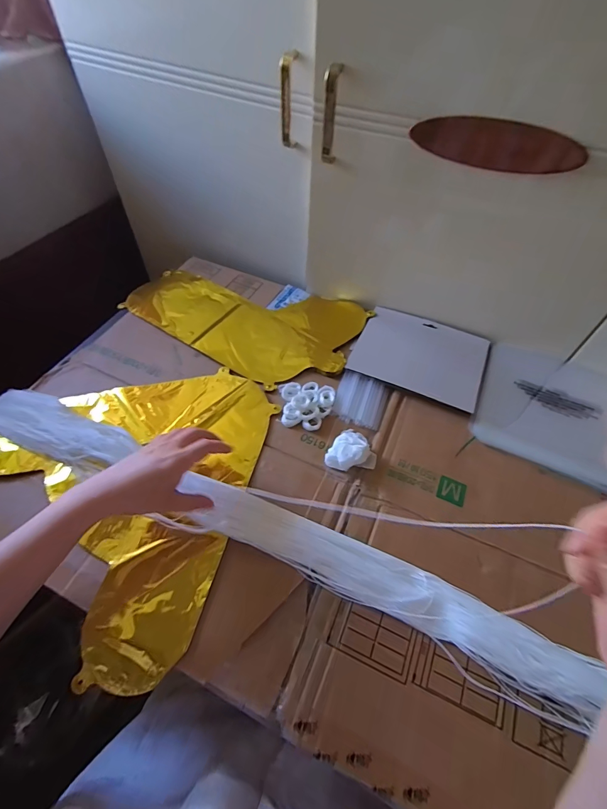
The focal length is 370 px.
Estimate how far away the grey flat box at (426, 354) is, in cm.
59.3
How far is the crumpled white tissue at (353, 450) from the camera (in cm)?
48.2
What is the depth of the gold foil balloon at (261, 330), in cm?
64.2
